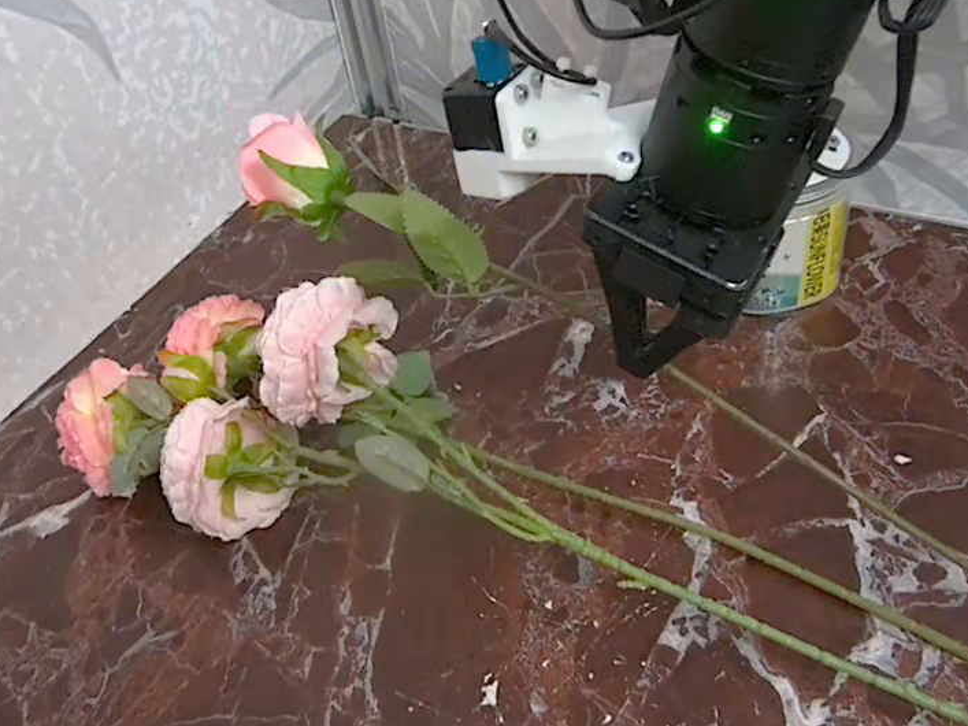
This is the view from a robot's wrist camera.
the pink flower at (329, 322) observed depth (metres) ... 0.472
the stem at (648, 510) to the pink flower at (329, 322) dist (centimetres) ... 18.9
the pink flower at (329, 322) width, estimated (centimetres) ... 6.6
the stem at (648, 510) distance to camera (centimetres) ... 48.1
